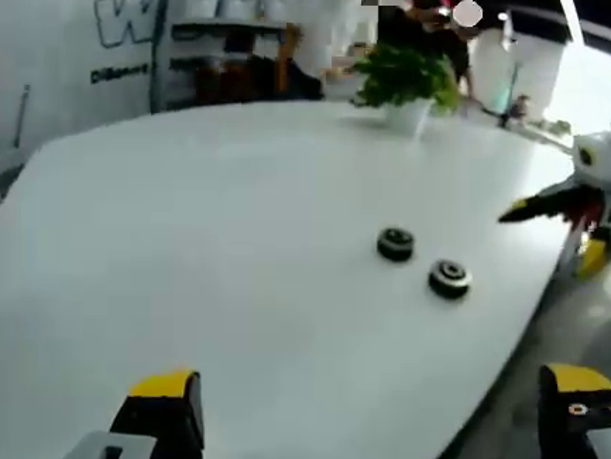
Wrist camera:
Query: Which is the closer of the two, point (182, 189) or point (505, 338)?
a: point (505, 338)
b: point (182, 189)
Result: a
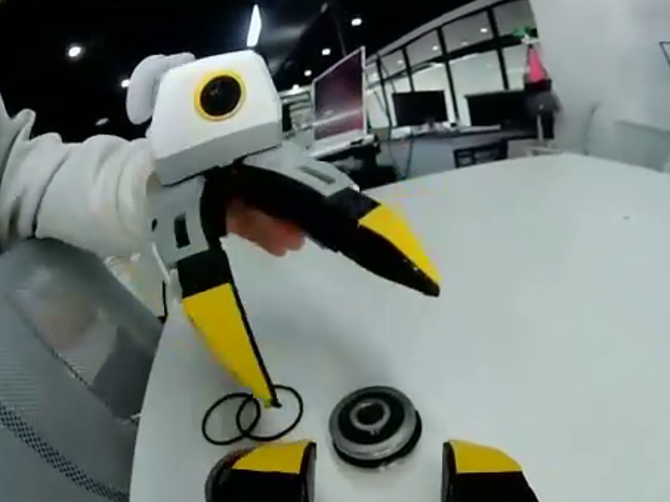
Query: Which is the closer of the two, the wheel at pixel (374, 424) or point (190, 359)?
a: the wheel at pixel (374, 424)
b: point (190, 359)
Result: a
